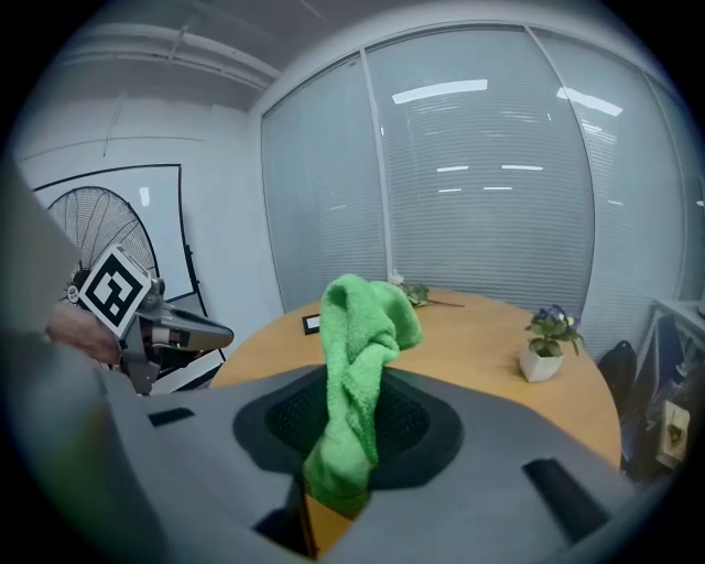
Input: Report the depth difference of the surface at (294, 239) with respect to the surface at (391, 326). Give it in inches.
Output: 44.3 inches more distance.
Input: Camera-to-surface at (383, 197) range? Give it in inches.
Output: Maybe 32.2 inches.
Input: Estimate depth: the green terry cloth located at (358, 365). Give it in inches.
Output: Roughly 3.4 inches from the viewpoint.
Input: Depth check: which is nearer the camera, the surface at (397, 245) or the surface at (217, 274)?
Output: The surface at (397, 245) is nearer the lens.
